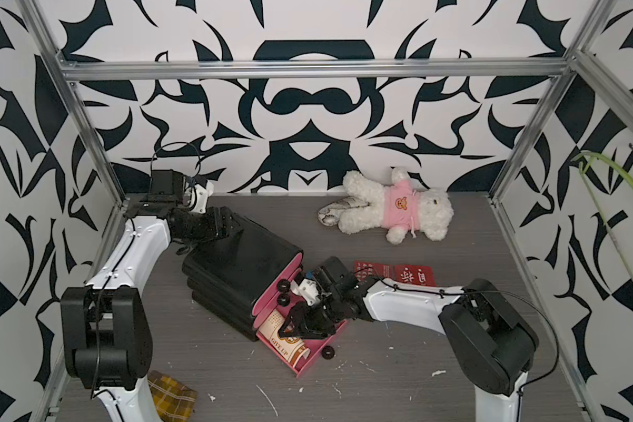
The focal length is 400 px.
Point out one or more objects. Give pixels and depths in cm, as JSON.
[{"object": "white teddy bear pink shirt", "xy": [404, 207], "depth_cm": 109.3}, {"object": "aluminium frame back crossbar", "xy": [151, 67], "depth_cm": 94.7}]
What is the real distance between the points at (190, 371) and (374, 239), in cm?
58.8
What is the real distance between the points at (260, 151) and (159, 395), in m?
0.68
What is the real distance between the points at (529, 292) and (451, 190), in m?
0.38
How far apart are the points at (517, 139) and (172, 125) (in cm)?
95.5
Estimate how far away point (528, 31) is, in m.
0.90
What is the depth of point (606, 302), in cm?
85.2
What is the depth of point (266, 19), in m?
0.87
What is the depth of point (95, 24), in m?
0.88
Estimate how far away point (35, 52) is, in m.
0.88
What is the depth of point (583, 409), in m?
0.86
